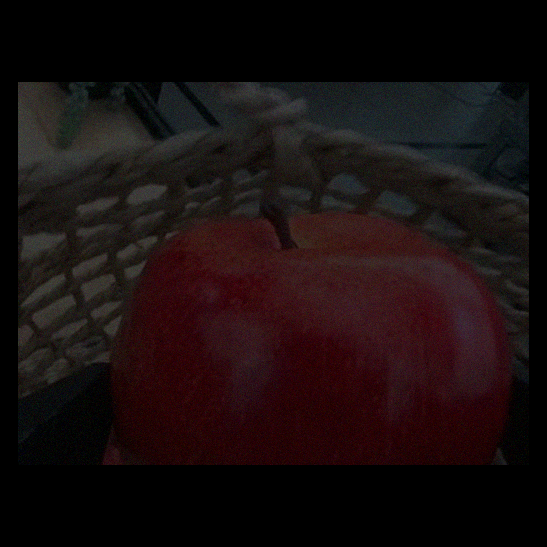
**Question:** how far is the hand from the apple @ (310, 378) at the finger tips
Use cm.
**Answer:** I'd put it at 3.6 cm.

